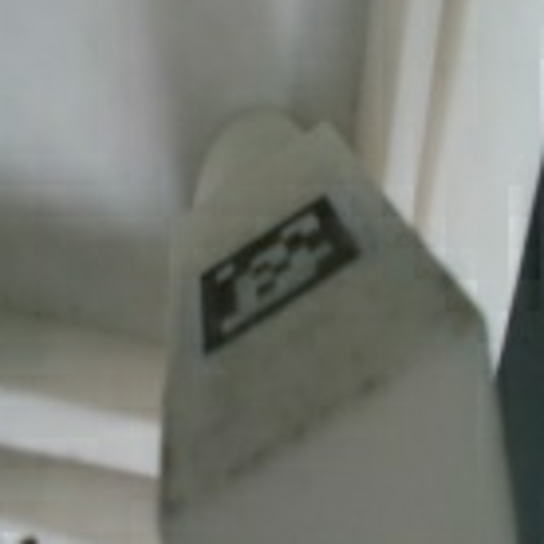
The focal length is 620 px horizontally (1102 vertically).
[request] Are the camera and the spot seen at <321, 431> less than 9 centimeters apart? Write 1 for yes and 0 for no.
[reply] 1
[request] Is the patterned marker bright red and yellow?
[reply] No, the patterned marker is black and white.
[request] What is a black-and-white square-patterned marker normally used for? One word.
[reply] Tracking
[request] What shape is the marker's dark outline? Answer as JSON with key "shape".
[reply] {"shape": "quadrilateral"}
[request] Is the camera more than 20 centimeters away from the surface at <5, 486>? Write 1 for yes and 0 for no.
[reply] 0
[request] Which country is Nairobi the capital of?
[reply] Kenya
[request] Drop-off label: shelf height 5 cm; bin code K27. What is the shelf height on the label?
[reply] 5 cm
[request] What's the range from the camera to the surface at <404, 281>? Roughly is fine.
[reply] Close to 6 centimeters.
[request] For the surface at <372, 293> and the surface at <167, 175>, which is farther from the camera?
[reply] The surface at <167, 175> lies farther out.
